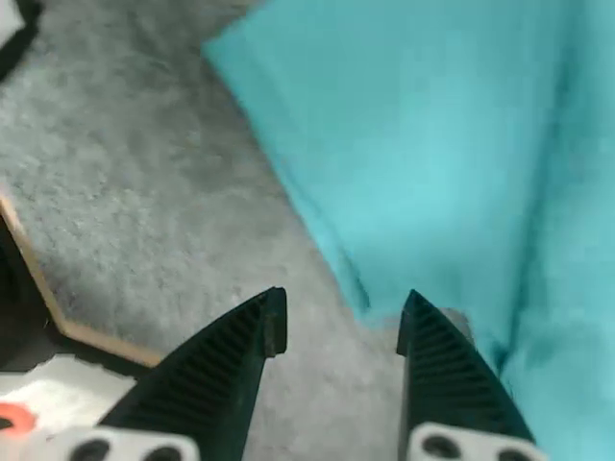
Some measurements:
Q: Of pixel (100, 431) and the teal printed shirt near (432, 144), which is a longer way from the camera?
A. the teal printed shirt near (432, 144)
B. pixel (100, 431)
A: A
